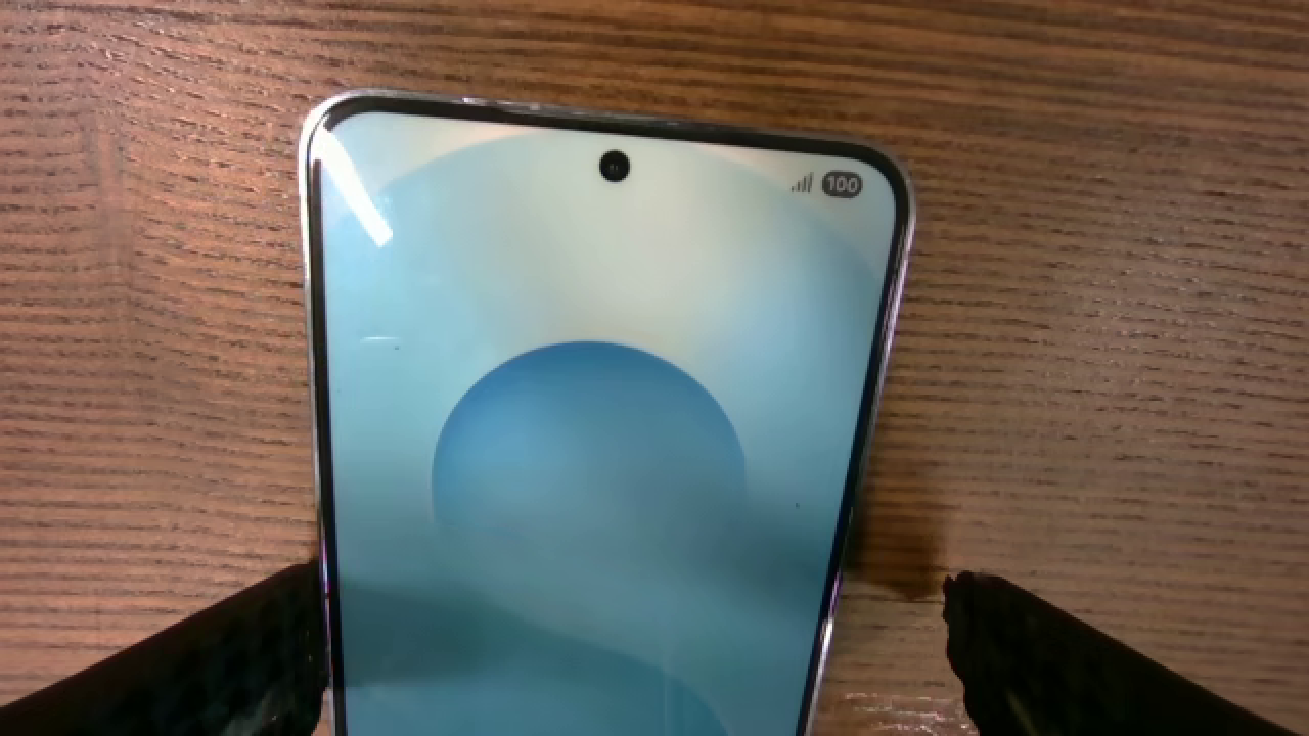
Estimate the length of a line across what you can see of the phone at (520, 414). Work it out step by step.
Physical span ≈ 7.6 cm
Opposite edges: (316, 414), (872, 414)
Apparent span = 872 - 316 = 556 px
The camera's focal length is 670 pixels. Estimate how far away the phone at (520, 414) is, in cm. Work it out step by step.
Depth = focal length × physical span / apparent span = 670 × 7.6 / 556 = 9.2 cm
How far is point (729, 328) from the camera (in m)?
0.088
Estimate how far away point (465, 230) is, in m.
0.082
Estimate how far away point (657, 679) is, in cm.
10.1
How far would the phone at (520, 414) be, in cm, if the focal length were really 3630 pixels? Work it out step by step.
Depth = focal length × physical span / apparent span = 3630 × 7.6 / 556 = 49.6 cm
